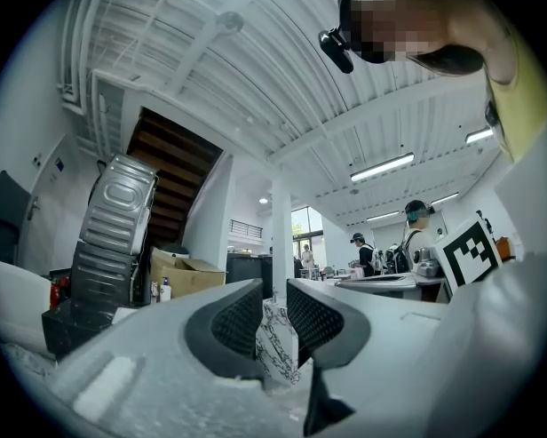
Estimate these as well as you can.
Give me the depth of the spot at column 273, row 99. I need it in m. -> 1.26
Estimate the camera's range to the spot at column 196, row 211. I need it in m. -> 2.34
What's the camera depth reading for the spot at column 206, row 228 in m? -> 1.76
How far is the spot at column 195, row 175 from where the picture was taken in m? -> 1.97
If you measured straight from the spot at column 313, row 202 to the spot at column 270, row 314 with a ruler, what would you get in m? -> 2.83
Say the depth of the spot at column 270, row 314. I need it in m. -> 1.11
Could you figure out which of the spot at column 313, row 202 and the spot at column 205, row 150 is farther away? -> spot at column 313, row 202
